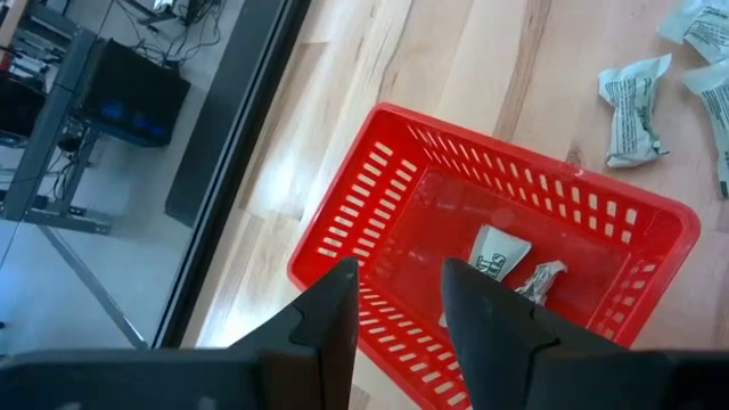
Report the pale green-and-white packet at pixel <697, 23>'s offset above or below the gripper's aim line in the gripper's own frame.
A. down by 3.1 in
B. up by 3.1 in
B
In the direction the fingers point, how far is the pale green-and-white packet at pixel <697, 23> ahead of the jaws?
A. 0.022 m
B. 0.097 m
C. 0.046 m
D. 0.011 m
B
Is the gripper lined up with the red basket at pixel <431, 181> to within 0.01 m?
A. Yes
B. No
B
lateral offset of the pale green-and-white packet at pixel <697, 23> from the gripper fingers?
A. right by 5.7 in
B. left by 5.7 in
A
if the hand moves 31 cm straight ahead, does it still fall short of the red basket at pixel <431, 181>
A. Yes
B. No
B
